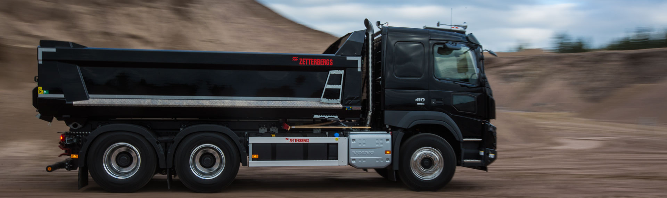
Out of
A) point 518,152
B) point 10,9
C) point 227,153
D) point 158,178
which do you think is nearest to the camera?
point 227,153

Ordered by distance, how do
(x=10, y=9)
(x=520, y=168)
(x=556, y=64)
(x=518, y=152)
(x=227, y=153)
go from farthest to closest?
(x=556, y=64) > (x=10, y=9) > (x=518, y=152) > (x=520, y=168) > (x=227, y=153)

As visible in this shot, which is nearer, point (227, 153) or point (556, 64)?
point (227, 153)

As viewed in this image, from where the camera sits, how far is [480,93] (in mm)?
8773

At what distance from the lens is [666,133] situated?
78.5 feet

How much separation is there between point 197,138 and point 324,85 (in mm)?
2219

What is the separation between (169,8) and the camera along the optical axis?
27766 mm

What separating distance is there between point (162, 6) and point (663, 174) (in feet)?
81.3

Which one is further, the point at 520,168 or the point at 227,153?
the point at 520,168

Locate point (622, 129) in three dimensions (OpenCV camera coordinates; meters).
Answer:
(15.37, 1.60, 26.20)

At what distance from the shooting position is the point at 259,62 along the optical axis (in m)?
7.79

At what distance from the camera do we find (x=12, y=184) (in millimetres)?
8531

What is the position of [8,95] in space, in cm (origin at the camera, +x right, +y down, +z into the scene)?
(-1101, -11, 1666)

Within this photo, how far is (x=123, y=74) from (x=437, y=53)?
17.1 feet

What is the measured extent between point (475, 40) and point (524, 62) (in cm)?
4341

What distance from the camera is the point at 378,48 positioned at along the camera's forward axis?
8.73m

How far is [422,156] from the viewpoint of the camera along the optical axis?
28.3 ft

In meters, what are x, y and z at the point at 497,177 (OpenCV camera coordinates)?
(3.55, 1.70, 10.65)

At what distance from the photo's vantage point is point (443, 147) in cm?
861

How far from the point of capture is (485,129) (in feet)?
29.0

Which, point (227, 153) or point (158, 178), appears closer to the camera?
point (227, 153)

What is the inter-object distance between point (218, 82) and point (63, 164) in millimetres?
2782

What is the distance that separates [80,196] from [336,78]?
438cm
